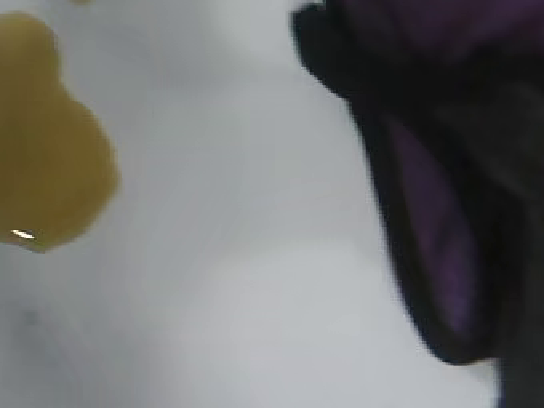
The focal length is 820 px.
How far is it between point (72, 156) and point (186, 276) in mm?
52

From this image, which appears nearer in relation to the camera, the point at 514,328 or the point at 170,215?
the point at 514,328

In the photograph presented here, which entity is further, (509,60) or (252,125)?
(252,125)

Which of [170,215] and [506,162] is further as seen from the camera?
[170,215]

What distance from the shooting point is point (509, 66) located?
0.631 feet

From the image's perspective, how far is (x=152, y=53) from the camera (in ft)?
0.818

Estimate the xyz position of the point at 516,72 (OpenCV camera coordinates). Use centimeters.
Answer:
(5.7, -3.1, 19.2)

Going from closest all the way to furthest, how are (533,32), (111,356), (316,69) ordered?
(533,32)
(316,69)
(111,356)

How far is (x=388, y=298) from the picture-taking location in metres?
0.240

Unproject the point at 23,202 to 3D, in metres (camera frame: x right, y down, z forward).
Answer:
(-0.081, -0.001, 0.266)

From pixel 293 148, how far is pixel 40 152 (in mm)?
83

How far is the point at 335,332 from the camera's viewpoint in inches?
9.69

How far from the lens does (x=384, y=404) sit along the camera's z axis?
0.245 metres

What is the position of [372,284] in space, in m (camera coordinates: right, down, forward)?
(0.029, 0.023, 0.241)

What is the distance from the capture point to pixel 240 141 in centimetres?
24.5

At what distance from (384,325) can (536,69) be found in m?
0.088

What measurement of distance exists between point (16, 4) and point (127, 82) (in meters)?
0.046

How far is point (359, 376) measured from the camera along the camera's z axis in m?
0.246

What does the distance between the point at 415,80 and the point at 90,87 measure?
10.6 cm

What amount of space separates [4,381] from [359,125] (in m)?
0.149

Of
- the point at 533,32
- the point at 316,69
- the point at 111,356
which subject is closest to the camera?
the point at 533,32

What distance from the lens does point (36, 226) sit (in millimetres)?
266

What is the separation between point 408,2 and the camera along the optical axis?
0.200 m
